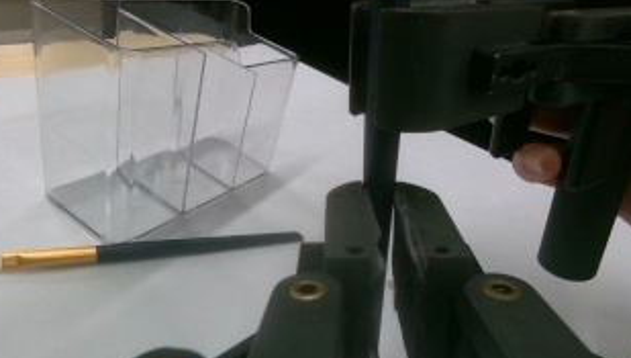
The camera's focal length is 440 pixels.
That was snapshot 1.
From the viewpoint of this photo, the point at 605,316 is 0.278 m away.
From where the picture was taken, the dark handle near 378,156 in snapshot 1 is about 0.087 m away.
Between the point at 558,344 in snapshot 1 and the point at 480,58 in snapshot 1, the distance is 0.055 m.
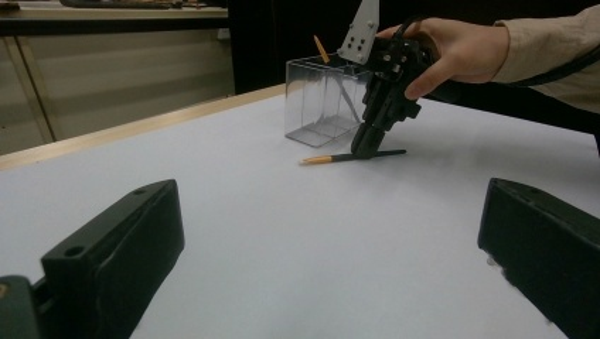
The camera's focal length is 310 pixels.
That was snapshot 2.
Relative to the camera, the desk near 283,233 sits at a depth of 0.251 m.
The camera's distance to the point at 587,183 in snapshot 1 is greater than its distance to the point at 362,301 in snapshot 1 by 0.060 m.
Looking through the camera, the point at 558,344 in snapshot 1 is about 0.046 m away.
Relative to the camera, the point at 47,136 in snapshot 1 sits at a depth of 0.212 m.
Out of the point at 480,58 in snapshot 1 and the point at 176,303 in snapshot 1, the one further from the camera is the point at 176,303 in snapshot 1.
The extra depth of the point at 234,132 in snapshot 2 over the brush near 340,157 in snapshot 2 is 0.056 m.
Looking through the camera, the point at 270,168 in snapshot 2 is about 0.344 m away.
